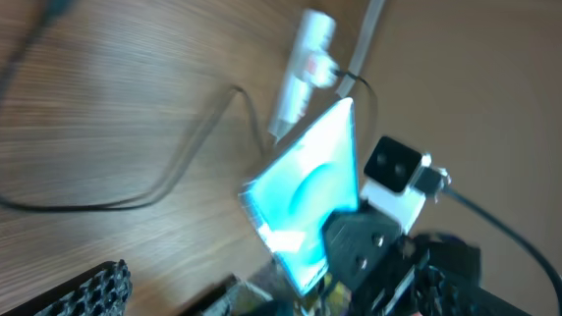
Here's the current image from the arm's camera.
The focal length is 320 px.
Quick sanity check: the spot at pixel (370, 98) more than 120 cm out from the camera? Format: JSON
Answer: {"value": false}
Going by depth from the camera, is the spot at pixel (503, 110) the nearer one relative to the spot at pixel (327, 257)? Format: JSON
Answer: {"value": false}
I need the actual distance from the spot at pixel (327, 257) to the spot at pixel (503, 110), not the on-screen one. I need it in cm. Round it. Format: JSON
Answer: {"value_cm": 71}
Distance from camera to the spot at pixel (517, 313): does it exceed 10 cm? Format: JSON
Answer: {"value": false}
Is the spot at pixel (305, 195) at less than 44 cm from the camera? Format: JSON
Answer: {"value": true}
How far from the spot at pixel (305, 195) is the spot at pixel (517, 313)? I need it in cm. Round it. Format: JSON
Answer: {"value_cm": 12}
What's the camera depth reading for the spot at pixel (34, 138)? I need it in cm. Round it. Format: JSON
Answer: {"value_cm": 22}
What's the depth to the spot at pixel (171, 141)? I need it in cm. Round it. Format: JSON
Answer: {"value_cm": 34}
